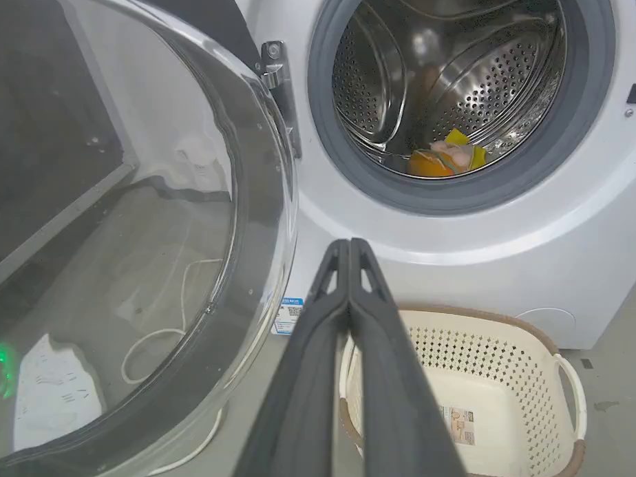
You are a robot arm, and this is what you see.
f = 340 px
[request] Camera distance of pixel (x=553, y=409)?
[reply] Seen from the camera, pixel (x=553, y=409) lies at a depth of 42.9 centimetres.
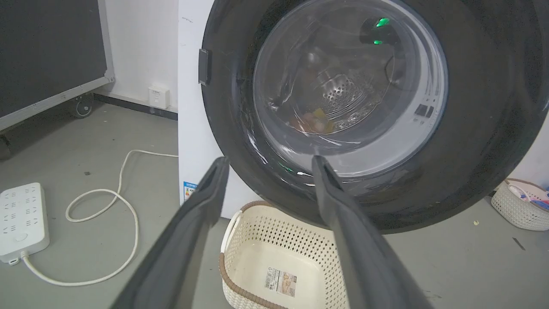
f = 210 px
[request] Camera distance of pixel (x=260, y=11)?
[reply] Seen from the camera, pixel (x=260, y=11) lies at a depth of 34.3 centimetres.
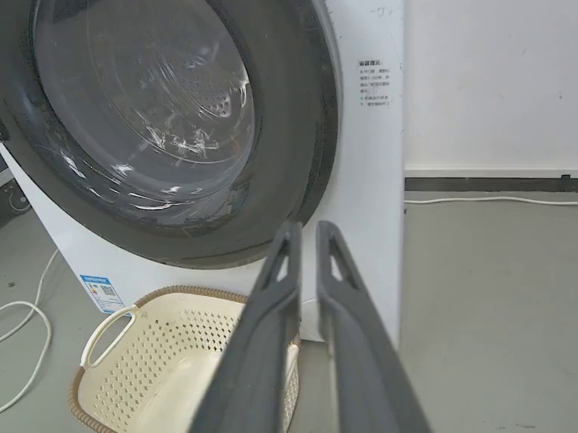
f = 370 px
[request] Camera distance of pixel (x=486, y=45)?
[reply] Seen from the camera, pixel (x=486, y=45) lies at a depth of 77.6 centimetres.
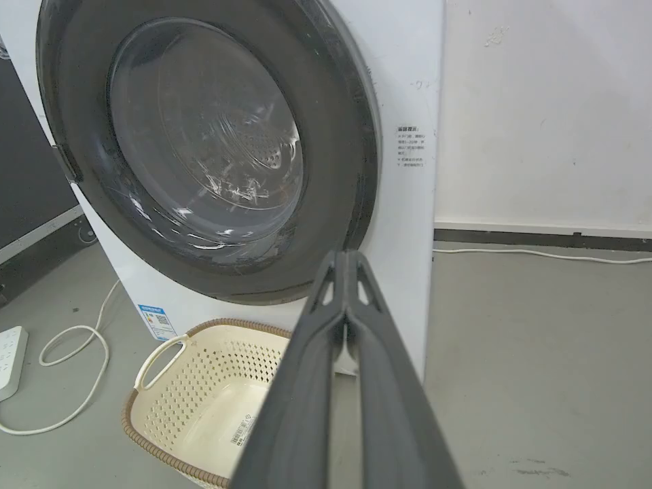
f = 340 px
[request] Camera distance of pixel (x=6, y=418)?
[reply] Seen from the camera, pixel (x=6, y=418) lies at a depth of 69.5 centimetres.
